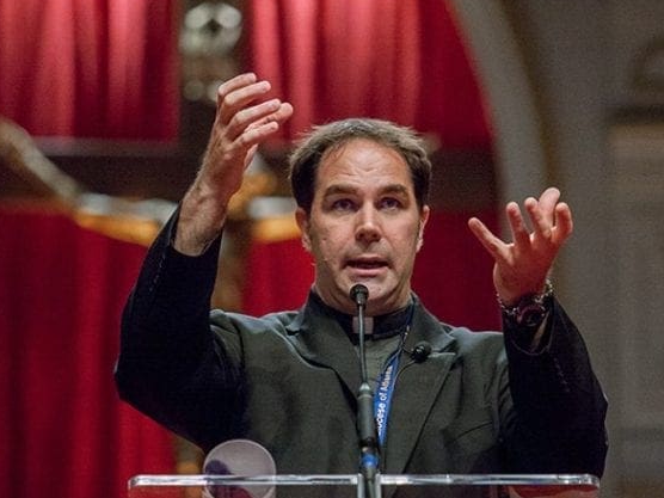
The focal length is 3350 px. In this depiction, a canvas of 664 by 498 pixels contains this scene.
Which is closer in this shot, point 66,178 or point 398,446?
point 398,446

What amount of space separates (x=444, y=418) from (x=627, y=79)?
576cm

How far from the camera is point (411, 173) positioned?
195 inches

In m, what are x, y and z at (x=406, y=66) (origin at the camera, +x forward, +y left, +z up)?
(10.38, -0.23, 0.57)

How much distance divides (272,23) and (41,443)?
4.85 ft

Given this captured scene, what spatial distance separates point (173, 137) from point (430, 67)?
2.74 feet

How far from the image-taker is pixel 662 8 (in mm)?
10395

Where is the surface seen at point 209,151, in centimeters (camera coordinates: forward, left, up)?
(453, 17, 13)

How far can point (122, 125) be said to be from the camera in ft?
33.9

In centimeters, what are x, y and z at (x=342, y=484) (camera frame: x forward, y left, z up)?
(376, -1, -26)

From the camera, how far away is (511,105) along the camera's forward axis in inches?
403

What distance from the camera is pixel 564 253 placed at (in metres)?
10.2

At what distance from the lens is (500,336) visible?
4.95m

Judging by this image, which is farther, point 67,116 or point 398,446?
point 67,116

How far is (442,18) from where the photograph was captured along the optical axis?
10.5 m

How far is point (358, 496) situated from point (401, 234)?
1120 millimetres

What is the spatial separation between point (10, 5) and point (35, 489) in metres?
1.49

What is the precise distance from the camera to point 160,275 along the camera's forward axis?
4.59m

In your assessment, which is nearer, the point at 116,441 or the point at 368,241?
the point at 368,241

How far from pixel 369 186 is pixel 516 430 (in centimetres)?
46

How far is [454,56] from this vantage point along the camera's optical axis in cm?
1052
